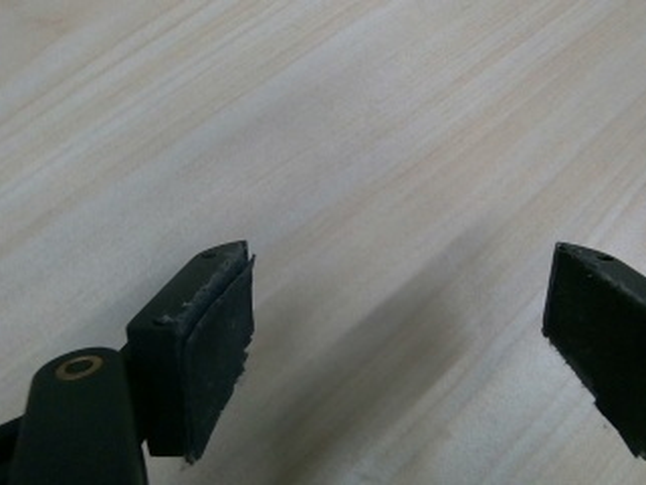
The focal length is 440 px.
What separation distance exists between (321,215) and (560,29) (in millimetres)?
112

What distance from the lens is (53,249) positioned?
0.403 ft

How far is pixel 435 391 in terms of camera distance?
0.119 metres

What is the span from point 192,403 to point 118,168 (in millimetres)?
84

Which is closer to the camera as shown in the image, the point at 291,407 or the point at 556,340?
the point at 556,340

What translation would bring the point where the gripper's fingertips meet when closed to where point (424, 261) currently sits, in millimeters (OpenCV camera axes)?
(10, -2, 15)

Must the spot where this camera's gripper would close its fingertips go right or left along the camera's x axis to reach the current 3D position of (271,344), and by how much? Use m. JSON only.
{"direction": "left", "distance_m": 0.033}

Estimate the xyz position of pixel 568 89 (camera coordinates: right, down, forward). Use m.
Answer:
(0.085, -0.053, 0.144)

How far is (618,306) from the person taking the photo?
0.072 metres

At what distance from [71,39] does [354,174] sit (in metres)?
0.094

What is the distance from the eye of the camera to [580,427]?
0.119 meters

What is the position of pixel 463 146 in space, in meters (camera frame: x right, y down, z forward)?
(0.045, -0.031, 0.136)

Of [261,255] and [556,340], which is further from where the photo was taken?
[261,255]

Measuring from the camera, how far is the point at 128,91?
0.134m

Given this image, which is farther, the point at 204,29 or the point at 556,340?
the point at 204,29

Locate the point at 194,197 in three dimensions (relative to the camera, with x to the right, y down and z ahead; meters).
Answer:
(-0.036, -0.013, 0.128)

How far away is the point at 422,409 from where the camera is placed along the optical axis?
11.8 centimetres

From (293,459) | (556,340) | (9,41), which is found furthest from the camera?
(9,41)

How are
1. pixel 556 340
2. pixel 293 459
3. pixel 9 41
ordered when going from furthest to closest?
pixel 9 41 > pixel 293 459 > pixel 556 340

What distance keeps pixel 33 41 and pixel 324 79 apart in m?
0.086

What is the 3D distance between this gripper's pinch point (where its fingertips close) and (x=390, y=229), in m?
0.020

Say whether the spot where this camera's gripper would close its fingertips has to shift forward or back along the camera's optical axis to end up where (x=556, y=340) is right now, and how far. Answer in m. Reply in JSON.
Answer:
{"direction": "back", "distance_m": 0.022}

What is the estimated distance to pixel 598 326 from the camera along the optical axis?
0.252 feet

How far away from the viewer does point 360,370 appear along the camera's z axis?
119 mm

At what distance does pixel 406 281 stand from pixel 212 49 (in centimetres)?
9.3

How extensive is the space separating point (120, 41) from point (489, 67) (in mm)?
118

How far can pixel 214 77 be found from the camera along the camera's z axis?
137mm
